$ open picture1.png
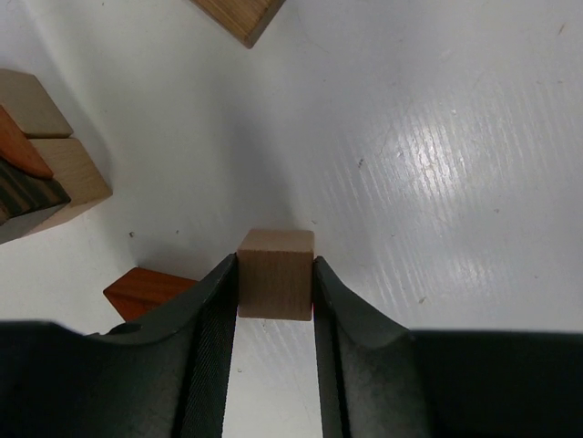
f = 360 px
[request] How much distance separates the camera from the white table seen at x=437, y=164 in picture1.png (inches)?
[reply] 6.1 inches
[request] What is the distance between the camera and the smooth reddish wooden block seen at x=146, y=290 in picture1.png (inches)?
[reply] 6.2 inches
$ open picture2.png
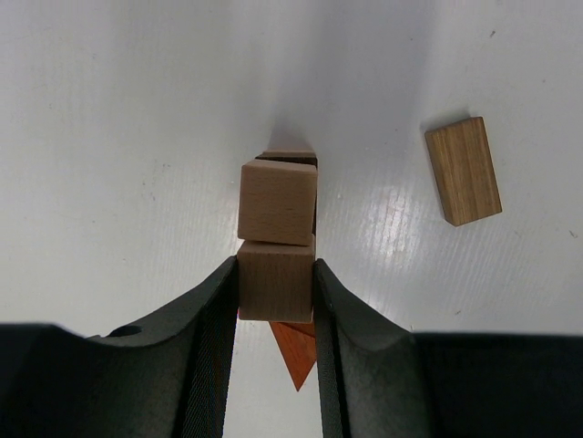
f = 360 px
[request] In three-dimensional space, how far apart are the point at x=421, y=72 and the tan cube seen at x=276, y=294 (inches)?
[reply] 6.2 inches
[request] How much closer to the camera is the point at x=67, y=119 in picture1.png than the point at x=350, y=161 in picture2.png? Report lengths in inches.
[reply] 2.5 inches
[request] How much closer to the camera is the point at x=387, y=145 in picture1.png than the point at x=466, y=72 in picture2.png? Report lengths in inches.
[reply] 2.2 inches
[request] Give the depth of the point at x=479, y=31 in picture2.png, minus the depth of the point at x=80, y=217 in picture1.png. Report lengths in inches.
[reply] 1.3 inches
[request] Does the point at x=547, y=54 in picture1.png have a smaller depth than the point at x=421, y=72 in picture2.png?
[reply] yes
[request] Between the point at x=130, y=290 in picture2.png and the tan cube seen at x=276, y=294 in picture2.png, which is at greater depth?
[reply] the point at x=130, y=290 in picture2.png
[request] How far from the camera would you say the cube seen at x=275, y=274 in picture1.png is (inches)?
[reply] 5.5 inches
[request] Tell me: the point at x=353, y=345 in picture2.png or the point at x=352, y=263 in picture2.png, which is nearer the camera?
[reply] the point at x=353, y=345 in picture2.png
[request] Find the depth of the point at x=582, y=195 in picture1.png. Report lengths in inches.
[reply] 6.0 inches
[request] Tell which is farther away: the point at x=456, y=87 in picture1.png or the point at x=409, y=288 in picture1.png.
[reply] the point at x=409, y=288 in picture1.png
